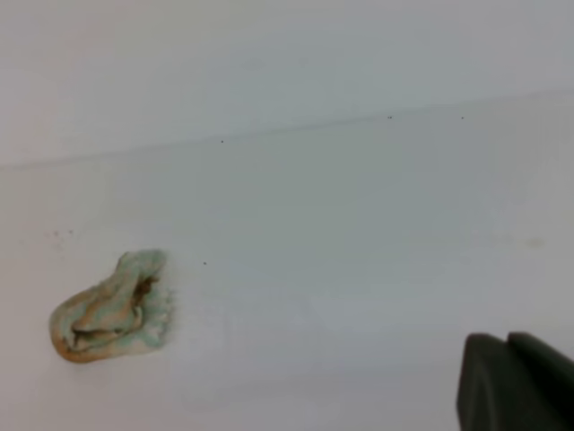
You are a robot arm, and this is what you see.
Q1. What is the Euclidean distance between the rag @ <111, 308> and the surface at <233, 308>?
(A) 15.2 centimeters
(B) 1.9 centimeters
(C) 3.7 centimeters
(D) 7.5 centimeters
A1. D

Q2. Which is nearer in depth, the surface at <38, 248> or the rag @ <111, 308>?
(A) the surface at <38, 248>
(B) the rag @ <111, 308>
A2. B

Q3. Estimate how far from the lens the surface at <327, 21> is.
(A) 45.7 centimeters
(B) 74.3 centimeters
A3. A

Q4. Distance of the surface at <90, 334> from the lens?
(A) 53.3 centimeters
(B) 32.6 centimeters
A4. B

